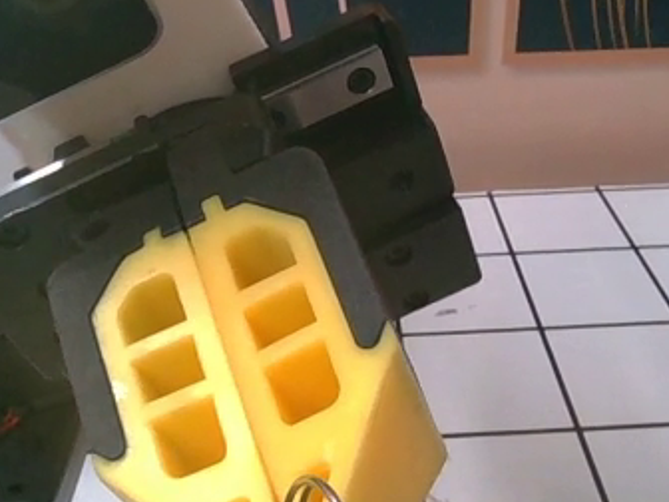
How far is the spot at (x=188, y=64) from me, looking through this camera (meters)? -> 0.155 meters
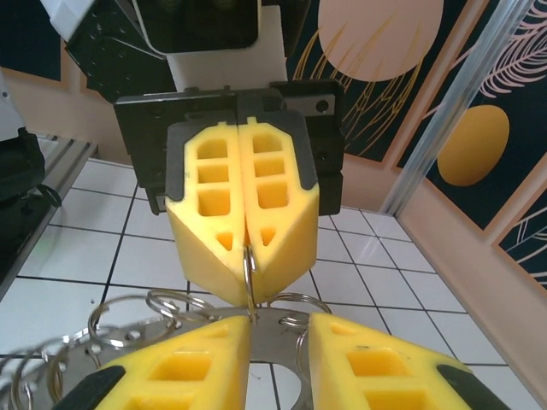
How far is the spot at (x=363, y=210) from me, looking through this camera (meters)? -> 0.828 meters
